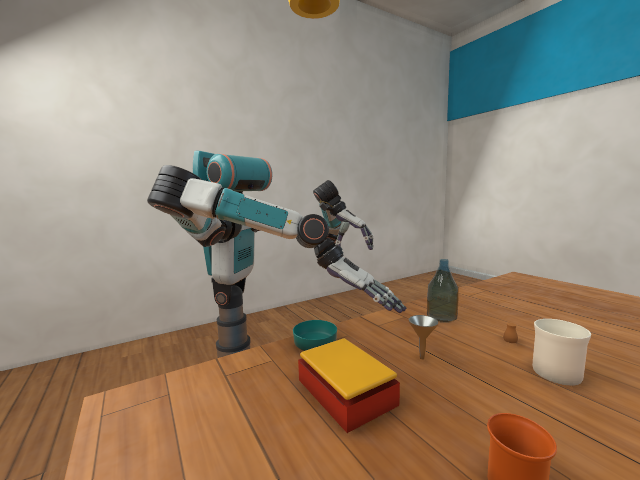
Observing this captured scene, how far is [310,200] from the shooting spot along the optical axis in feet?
11.304

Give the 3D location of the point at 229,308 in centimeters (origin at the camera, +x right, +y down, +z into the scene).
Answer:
(-36.6, 27.7, 122.6)

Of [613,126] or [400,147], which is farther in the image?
[400,147]

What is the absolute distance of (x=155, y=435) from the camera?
1.934ft

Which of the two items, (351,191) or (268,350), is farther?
(351,191)

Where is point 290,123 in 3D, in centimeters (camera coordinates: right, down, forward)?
(-31.2, -123.1, 320.7)

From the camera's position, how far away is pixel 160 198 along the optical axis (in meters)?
0.634

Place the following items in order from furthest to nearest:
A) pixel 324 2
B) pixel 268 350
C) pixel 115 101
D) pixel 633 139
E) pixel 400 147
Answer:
pixel 400 147, pixel 633 139, pixel 115 101, pixel 324 2, pixel 268 350

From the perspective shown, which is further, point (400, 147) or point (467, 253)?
point (467, 253)

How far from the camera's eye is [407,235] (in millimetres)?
4340

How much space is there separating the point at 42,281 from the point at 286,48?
2980 millimetres

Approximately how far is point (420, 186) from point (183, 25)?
332.5cm

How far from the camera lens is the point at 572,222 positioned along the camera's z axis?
3.344 meters

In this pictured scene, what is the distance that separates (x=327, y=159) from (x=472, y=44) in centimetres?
263.5

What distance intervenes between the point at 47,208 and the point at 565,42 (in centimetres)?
509.1

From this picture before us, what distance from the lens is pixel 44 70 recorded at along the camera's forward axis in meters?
2.180

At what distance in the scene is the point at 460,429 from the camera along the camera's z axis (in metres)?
0.586

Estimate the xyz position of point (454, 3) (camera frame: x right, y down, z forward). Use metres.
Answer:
(1.573, -2.765, 3.547)

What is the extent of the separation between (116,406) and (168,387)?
106mm

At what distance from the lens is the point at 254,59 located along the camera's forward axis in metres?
2.935

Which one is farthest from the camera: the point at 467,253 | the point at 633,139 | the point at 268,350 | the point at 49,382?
the point at 467,253

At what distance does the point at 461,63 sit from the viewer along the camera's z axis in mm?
4207

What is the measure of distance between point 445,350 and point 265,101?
114.27 inches
